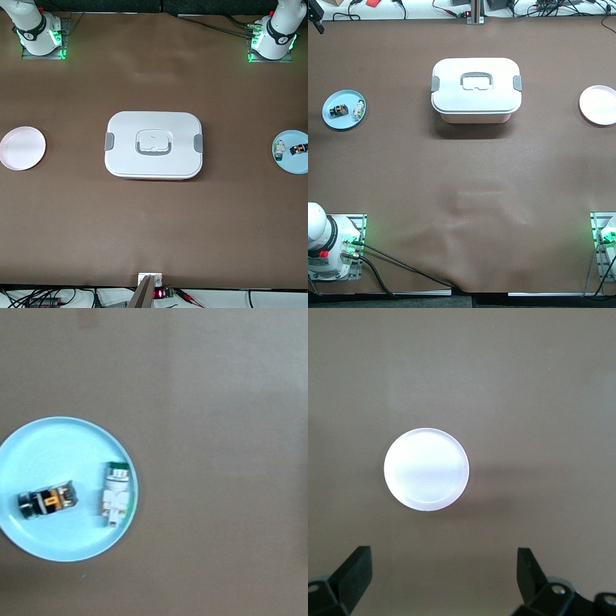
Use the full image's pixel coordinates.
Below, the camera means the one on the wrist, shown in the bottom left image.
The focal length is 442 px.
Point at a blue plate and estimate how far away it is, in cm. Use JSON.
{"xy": [40, 459], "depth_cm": 55.6}
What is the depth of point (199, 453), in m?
0.57
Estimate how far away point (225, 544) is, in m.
0.60
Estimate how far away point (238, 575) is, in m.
0.62
